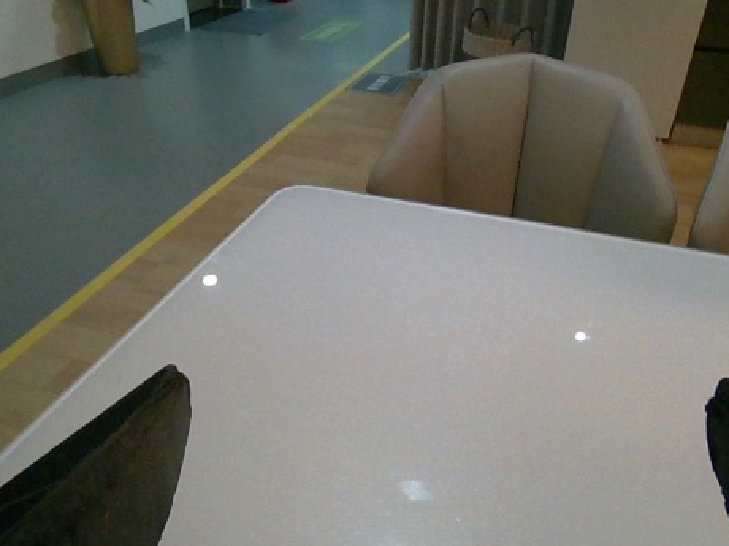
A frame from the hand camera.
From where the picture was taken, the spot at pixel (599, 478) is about 0.496 m away.
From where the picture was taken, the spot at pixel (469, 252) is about 0.809 m away.
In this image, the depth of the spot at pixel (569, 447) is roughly 0.523 m.
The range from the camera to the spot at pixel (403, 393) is 0.579 m.
